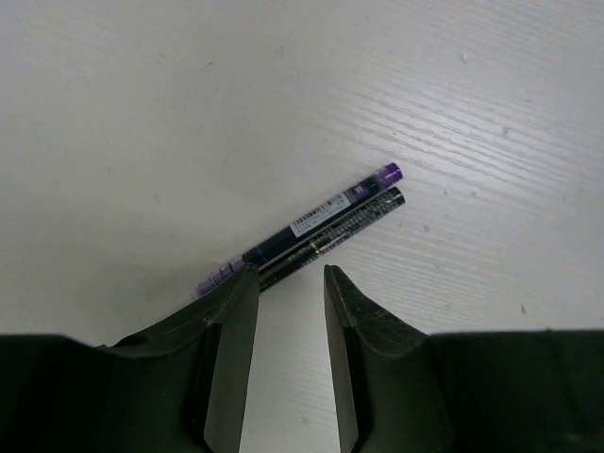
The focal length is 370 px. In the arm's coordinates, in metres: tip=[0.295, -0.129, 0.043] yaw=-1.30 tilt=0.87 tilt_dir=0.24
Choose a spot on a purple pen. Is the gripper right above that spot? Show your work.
Purple pen: pixel (307, 226)
Where the gripper would land: (290, 264)
Error right in the picture: about 0.008 m
Error up in the picture: about 0.018 m
Picture right, in the arm's axes = (cos(yaw), sin(yaw)) = (cos(-1.30), sin(-1.30)) = (0.267, -0.964)
Picture up, in the arm's axes = (-sin(yaw), cos(yaw)) = (0.964, 0.267)
Move = error right * picture right + error up * picture up = 0.008 * (0.267, -0.964) + 0.018 * (0.964, 0.267) = (0.019, -0.003) m
Goal = tip + move = (0.295, -0.129) + (0.019, -0.003) = (0.314, -0.132) m
Distance to move = sqrt(0.019^2 + (-0.003)^2) = 0.019 m
Lined up (within 0.02 m)? 0.019 < 0.02, so yes
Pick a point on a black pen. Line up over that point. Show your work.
Black pen: pixel (339, 231)
Where the gripper would land: (290, 264)
Error right in the picture: about 0.023 m
Error up in the picture: about 0.015 m
Picture right, in the arm's axes = (cos(yaw), sin(yaw)) = (cos(-1.30), sin(-1.30)) = (0.267, -0.964)
Picture up, in the arm's axes = (-sin(yaw), cos(yaw)) = (0.964, 0.267)
Move = error right * picture right + error up * picture up = 0.023 * (0.267, -0.964) + 0.015 * (0.964, 0.267) = (0.021, -0.018) m
Goal = tip + move = (0.295, -0.129) + (0.021, -0.018) = (0.316, -0.147) m
Distance to move = sqrt(0.021^2 + (-0.018)^2) = 0.028 m
Lined up before moving (within 0.02 m)? 0.028 >= 0.02, so no
